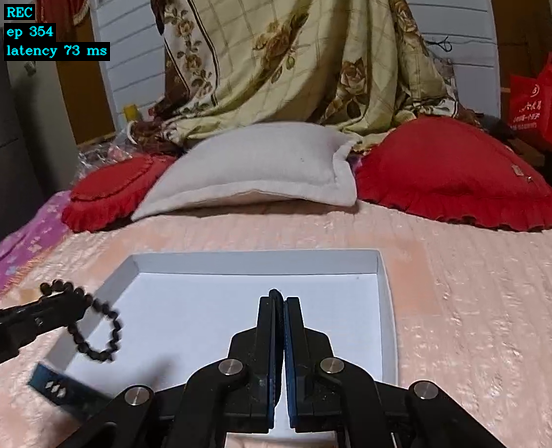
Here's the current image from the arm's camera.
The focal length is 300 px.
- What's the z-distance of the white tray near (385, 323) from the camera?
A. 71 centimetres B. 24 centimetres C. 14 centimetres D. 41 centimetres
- B
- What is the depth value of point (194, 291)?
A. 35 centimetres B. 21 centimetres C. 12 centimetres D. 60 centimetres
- A
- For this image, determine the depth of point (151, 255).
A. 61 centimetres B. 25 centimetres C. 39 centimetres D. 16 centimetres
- C
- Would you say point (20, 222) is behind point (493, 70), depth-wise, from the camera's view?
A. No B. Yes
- B
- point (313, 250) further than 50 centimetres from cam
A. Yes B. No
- B
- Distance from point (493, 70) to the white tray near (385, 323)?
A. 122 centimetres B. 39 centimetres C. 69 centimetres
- A
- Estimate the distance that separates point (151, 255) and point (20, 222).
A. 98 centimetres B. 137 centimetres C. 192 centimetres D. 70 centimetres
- B
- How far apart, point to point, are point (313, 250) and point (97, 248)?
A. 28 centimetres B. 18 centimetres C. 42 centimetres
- C
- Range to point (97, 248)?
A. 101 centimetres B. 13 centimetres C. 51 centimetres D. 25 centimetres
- C
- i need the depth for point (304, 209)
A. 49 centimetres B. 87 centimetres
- A
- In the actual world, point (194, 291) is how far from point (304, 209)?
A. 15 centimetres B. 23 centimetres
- B
